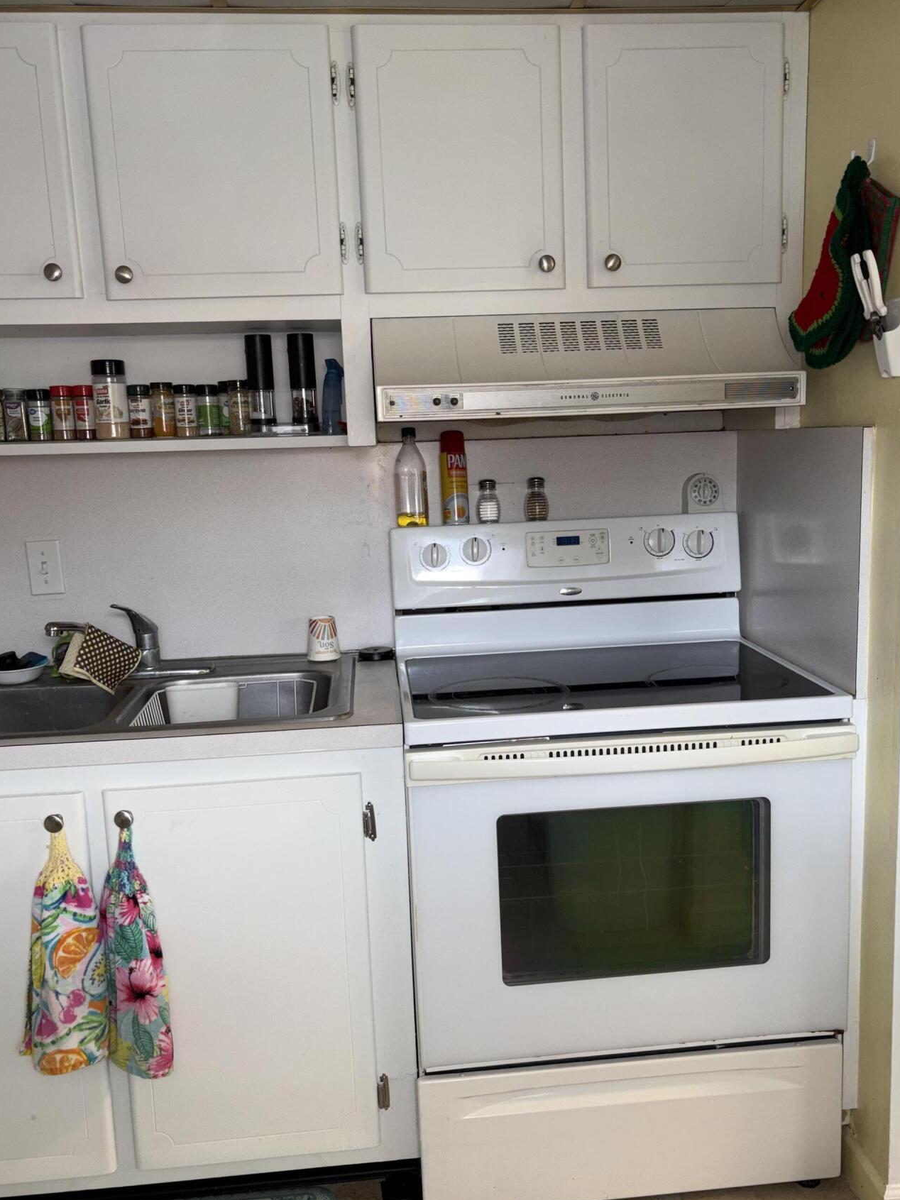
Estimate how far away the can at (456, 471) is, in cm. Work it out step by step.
Endpoints: (451, 430), (456, 525)
Actual size ~ 20.4 cm
Apparent size = sqrt((456 - 451)**2 + (525 - 430)**2) = 95 px
Focal length ~ 1070 px
Distance from the camera = focal length * actual size / apparent size = 1070 * 20.4 / 95 = 229.8 cm
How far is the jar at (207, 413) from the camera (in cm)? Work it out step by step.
Endpoints: (207, 384), (210, 436)
Actual size ~ 10.3 cm
Apparent size = sqrt((210 - 207)**2 + (436 - 384)**2) = 52 px
Distance from the camera = focal length * actual size / apparent size = 1070 * 10.3 / 52 = 211.9 cm
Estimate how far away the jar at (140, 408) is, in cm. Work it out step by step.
Endpoints: (138, 384), (142, 438)
Actual size ~ 10.6 cm
Apparent size = sqrt((142 - 138)**2 + (438 - 384)**2) = 54 px
Distance from the camera = focal length * actual size / apparent size = 1070 * 10.6 / 54 = 210.0 cm
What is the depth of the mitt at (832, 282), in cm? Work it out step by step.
Endpoints: (866, 163), (796, 351)
Actual size ~ 33.9 cm
Apparent size = sqrt((866 - 796)**2 + (351 - 163)**2) = 201 px
Distance from the camera = focal length * actual size / apparent size = 1070 * 33.9 / 201 = 180.5 cm
